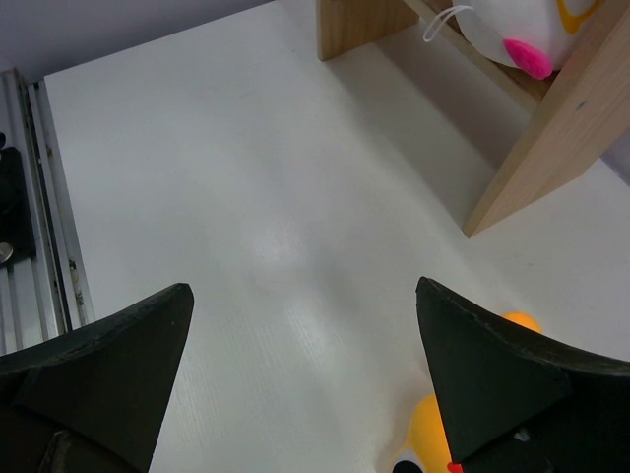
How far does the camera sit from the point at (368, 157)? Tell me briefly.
I'd say 21.7 in.
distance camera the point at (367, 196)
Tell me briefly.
Estimated at 20.6 in.
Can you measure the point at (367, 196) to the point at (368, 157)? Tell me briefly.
Somewhere around 2.6 in.
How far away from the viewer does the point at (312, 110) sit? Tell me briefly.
Roughly 23.5 in from the viewpoint.
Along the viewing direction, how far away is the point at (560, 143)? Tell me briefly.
14.2 in.
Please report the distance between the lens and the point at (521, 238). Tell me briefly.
Estimated at 19.2 in.
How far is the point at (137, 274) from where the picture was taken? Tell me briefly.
19.0 in or so.
